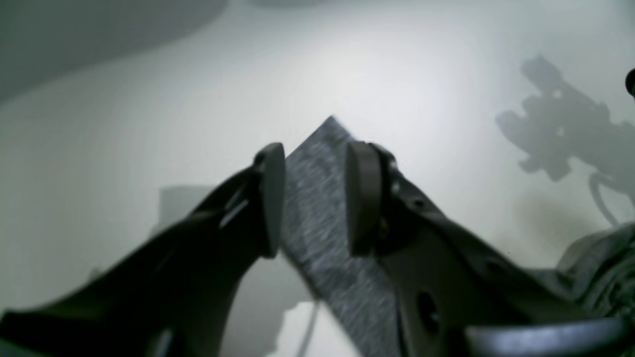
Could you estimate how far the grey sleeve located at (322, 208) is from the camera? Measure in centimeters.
Approx. 21.1 cm.

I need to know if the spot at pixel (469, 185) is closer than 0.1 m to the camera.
No.

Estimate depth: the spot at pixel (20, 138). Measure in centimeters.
Approx. 20.2 cm.

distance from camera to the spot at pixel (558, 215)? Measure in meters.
Approx. 0.237 m.

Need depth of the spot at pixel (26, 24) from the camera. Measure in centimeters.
Approx. 23.2 cm.

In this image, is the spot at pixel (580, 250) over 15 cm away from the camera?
Yes.

